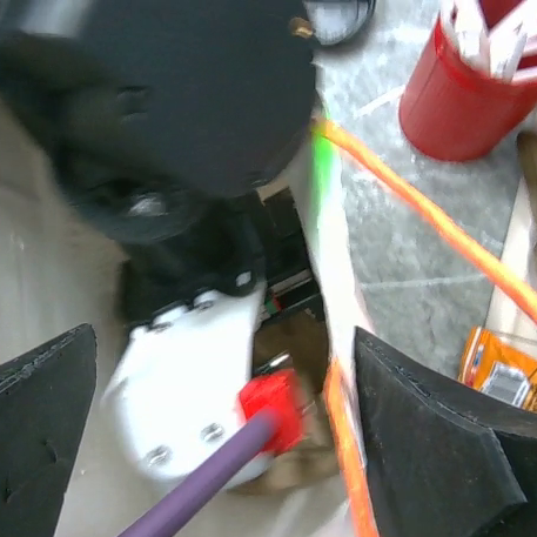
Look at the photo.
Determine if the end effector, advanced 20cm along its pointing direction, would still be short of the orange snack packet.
no
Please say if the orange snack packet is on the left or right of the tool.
right
